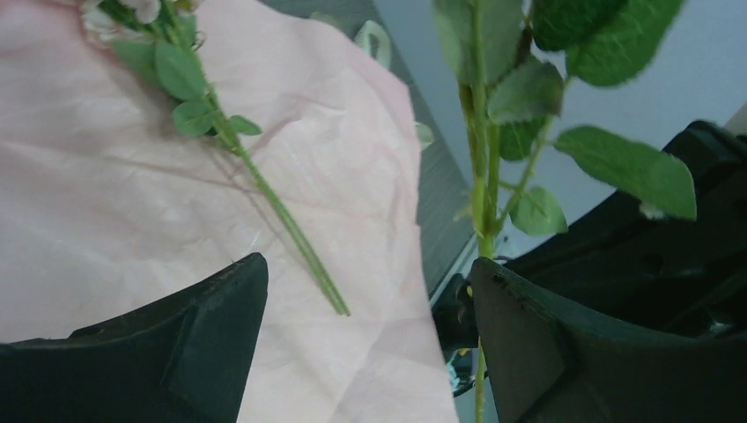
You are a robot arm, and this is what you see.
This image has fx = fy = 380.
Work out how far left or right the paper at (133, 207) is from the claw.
Just about 8 in to the left.
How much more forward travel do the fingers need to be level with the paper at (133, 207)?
About 5 in, forward only.
